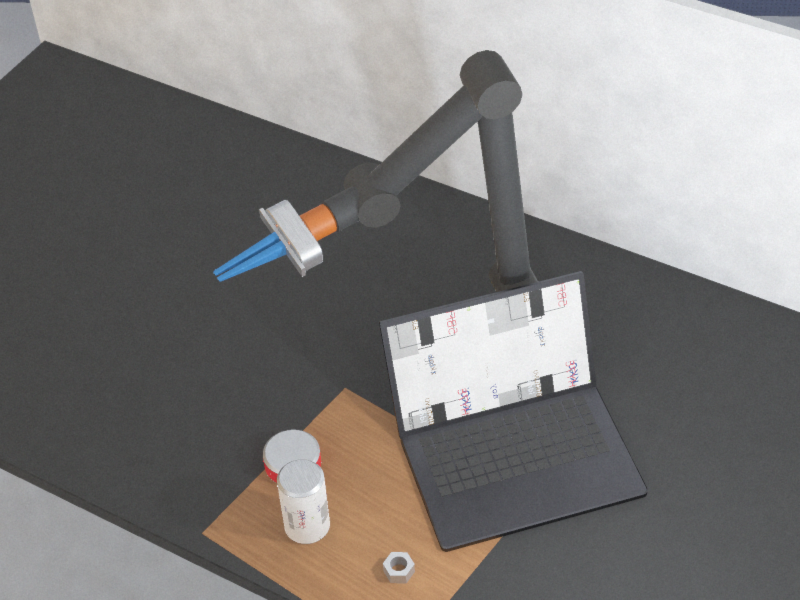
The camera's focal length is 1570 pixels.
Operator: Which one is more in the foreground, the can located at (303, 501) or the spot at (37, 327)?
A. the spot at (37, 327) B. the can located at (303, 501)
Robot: B
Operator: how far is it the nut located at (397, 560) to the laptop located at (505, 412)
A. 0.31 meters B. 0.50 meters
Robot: A
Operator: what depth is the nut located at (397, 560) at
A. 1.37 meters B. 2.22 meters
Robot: B
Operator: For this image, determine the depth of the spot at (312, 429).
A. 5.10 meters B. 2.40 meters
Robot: B
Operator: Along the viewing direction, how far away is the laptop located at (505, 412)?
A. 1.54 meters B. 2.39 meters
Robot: B
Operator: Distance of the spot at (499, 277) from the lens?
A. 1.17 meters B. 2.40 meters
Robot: B
